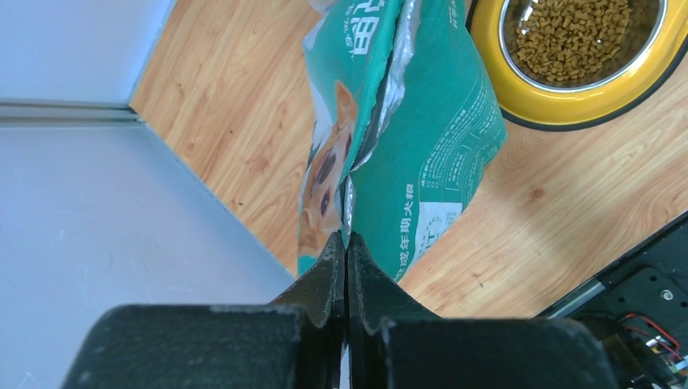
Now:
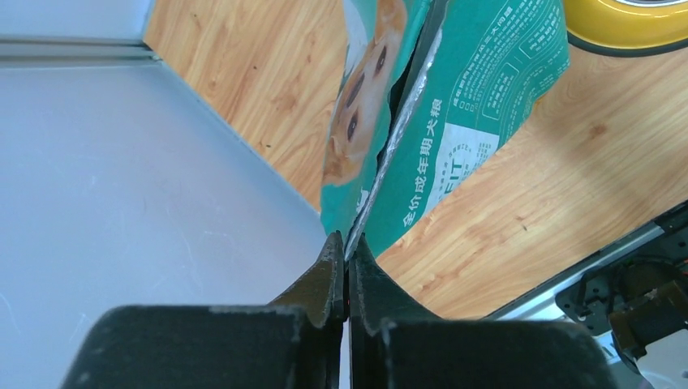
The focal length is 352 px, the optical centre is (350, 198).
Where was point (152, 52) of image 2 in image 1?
[136, 115]
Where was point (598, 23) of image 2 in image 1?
[524, 103]
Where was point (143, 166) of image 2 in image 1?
[114, 221]
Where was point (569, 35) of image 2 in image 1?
[504, 111]
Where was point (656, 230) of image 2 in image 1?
[598, 286]
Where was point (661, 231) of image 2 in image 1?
[602, 287]
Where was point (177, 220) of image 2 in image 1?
[142, 275]
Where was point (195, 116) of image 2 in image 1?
[172, 174]
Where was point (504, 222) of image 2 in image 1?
[461, 279]
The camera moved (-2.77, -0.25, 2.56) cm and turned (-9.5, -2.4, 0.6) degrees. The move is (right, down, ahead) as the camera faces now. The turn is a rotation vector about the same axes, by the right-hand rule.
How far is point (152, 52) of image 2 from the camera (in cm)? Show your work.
In image 1: (136, 115)
Lens distortion: small
Without the rotation = (136, 115) rotated by (9.5, 2.4, -0.6) degrees = (144, 56)
Parallax in x = 144 - 152 = -8 px, too small to triangulate
Depth by eye ≈ 61.0 cm
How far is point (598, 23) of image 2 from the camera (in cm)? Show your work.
In image 1: (524, 103)
Lens distortion: small
Without the rotation = (524, 103) rotated by (9.5, 2.4, -0.6) degrees = (553, 32)
Parallax in x = 553 - 598 = -45 px
Pixels from centre = 553 - 350 = 203 px
Depth = (focal length * move right - pixels from centre * move ahead) / parallax = (352 * (-2.77) - 203 * 2.56) / (-45) = (-975.04 - 519.68) / (-45) = -1494.72 / (-45) = 33.2 cm
